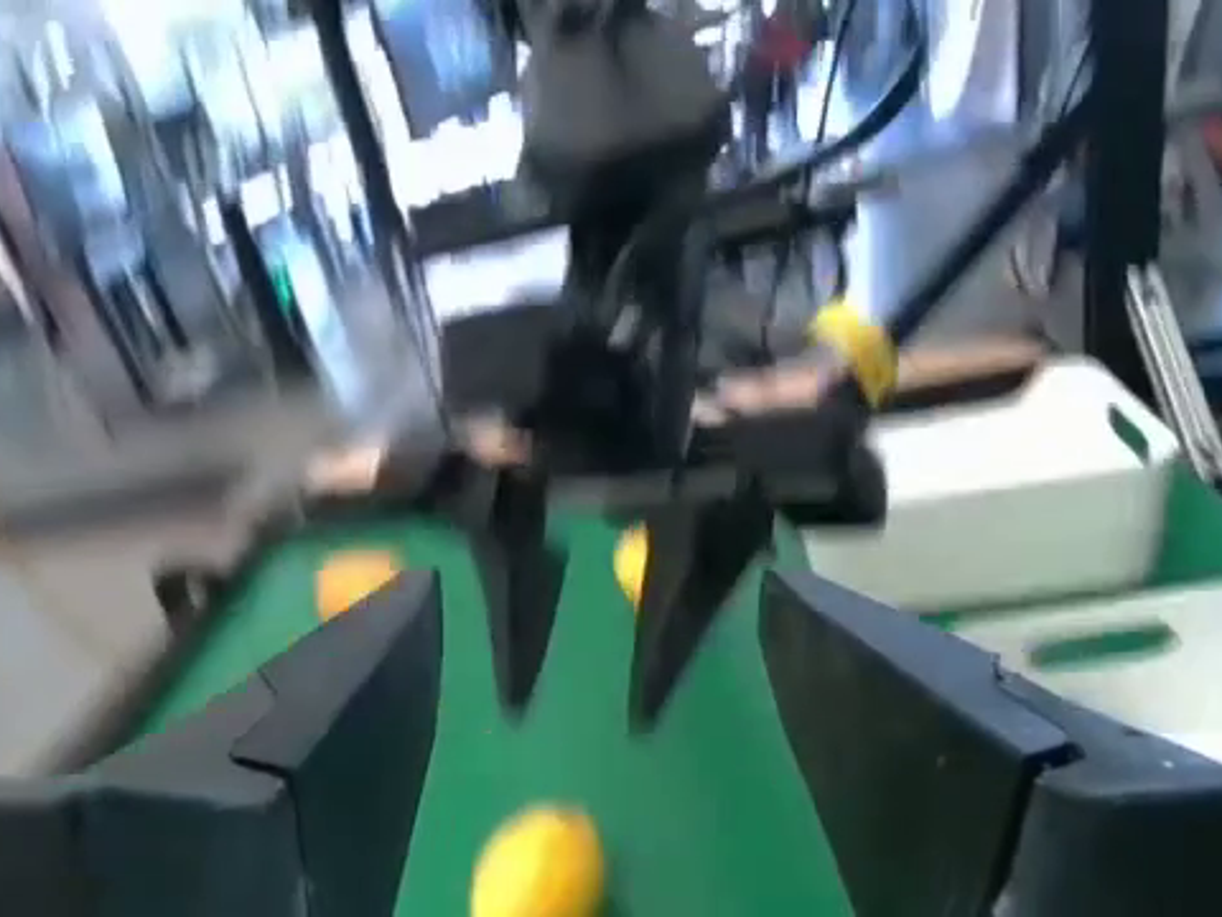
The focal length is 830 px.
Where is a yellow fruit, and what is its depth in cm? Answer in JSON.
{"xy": [540, 867], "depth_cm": 34.6}
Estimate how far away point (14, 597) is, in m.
2.819
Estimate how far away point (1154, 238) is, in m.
0.552
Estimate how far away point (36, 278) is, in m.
3.979
